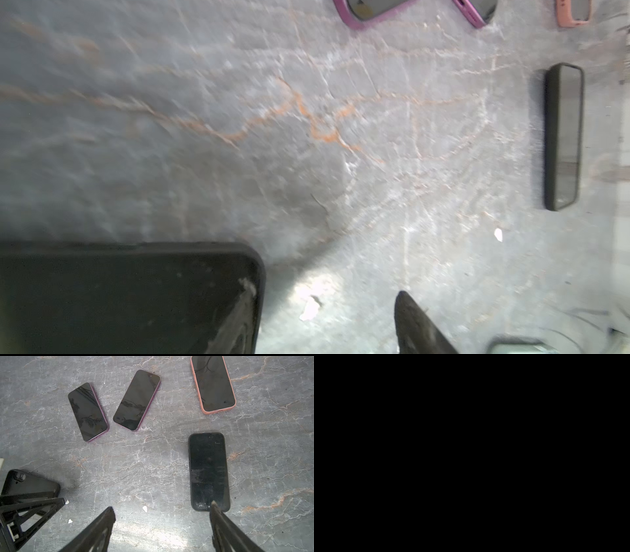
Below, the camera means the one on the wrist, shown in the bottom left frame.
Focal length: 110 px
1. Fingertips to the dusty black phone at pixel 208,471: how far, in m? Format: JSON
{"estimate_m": 0.167}
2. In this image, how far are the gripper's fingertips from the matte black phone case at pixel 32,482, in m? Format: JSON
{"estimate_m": 0.377}
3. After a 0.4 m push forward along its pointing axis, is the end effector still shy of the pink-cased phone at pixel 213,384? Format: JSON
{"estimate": false}
